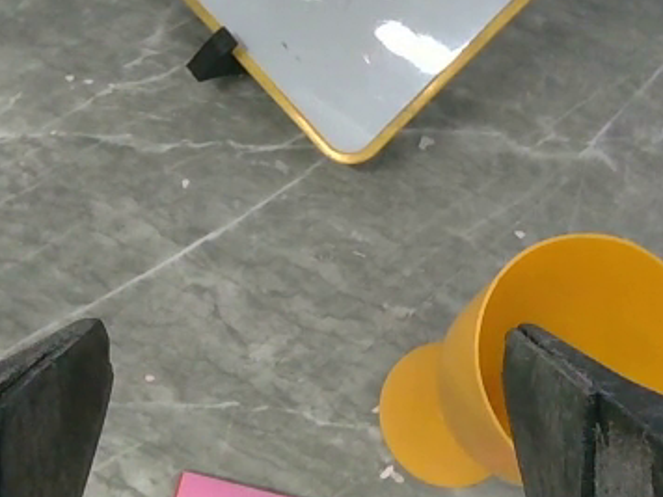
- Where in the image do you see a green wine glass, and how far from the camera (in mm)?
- I can't see the green wine glass here.
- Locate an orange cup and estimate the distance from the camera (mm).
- (604, 295), 257 mm
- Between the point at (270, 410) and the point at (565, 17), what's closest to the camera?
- The point at (270, 410), I think.
